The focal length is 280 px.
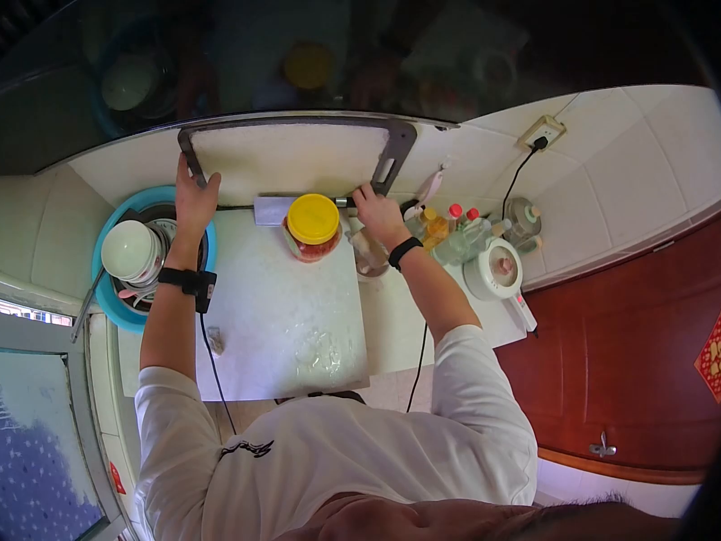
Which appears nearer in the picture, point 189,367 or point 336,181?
point 189,367

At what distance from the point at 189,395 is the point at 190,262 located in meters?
0.186

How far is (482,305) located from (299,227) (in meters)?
0.641

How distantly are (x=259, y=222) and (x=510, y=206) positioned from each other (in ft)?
2.388

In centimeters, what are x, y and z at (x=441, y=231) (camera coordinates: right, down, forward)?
(22.0, -10.4, 72.0)

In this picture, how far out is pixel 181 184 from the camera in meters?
0.358

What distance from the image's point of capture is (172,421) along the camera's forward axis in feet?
0.691

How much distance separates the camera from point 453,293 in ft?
1.413

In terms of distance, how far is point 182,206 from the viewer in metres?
0.349

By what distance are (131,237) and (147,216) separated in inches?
5.18

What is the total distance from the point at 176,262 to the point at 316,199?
257 millimetres

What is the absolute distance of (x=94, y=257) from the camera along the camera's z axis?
390 mm

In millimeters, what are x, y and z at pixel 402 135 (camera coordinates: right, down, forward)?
(79, -240, 449)

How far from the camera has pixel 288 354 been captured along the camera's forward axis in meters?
0.548

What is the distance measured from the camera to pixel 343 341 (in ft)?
1.913

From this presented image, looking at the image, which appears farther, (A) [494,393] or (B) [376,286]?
(B) [376,286]

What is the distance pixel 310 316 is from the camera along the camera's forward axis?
580 millimetres

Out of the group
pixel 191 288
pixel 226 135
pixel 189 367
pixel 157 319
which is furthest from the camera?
pixel 226 135

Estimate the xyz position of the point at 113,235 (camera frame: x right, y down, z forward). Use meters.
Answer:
(-0.465, -0.071, 0.366)

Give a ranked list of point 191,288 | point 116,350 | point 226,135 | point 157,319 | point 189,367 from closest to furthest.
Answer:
point 157,319
point 189,367
point 191,288
point 226,135
point 116,350

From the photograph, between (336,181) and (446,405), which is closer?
(446,405)

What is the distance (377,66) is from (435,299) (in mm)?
478

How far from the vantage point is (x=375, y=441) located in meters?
0.278
